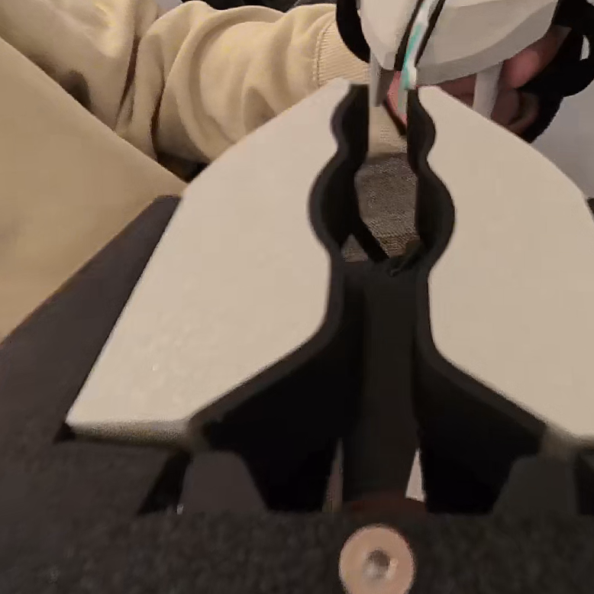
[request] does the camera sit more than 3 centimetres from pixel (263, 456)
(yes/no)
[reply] Yes.
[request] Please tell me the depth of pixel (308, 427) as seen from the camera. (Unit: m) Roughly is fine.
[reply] Depth: 0.08 metres.
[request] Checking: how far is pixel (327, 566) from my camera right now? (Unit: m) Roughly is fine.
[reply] It's 0.06 metres away.
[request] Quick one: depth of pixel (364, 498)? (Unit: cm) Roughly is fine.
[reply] About 26 centimetres from the camera.
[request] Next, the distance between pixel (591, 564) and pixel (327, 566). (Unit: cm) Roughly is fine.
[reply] 2 centimetres
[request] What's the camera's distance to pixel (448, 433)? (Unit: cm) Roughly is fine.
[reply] I'd say 8 centimetres.
